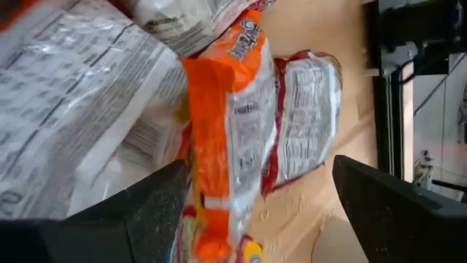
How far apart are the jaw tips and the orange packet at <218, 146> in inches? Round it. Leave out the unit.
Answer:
1
